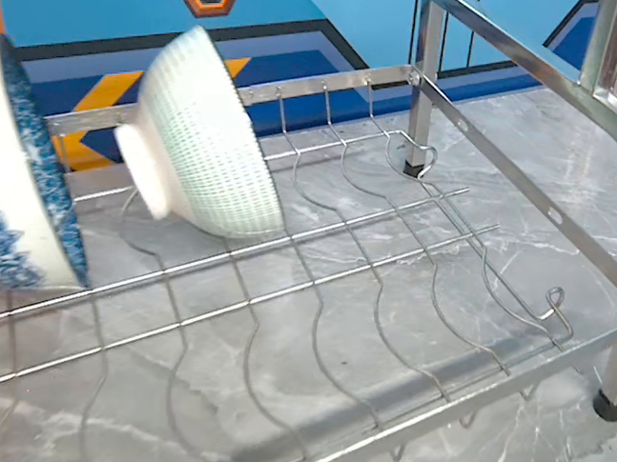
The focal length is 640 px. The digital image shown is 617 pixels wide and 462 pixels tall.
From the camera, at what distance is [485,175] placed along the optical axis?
509 mm

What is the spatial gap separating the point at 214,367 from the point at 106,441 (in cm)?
5.9

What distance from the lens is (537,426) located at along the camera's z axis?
1.090ft

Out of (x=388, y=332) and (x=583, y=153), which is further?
(x=583, y=153)

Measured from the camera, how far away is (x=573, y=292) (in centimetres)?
40.8

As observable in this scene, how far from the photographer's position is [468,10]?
0.375m

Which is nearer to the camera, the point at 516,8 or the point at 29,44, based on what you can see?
the point at 29,44

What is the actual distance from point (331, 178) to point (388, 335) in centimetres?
15.7

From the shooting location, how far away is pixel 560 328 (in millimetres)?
385

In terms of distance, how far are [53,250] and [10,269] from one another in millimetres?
22

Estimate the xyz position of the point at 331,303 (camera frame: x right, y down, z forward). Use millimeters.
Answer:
(17, 40, 399)

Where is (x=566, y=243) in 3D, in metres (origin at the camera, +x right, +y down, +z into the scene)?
(0.190, 0.009, 0.446)

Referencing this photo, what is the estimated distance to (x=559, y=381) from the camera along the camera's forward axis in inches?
13.90

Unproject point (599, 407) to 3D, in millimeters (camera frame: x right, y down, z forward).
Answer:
(160, 90, 336)

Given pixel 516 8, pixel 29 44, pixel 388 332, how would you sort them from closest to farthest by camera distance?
pixel 388 332 < pixel 29 44 < pixel 516 8

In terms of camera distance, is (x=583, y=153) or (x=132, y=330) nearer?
(x=132, y=330)

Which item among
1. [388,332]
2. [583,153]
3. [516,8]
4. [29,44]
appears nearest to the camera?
[388,332]

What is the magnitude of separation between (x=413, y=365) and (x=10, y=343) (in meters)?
0.210

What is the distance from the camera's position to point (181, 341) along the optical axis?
377 millimetres

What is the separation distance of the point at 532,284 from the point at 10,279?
295 mm

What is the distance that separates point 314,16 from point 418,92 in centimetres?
12.9

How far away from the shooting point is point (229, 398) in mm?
348

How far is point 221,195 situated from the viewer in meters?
0.323
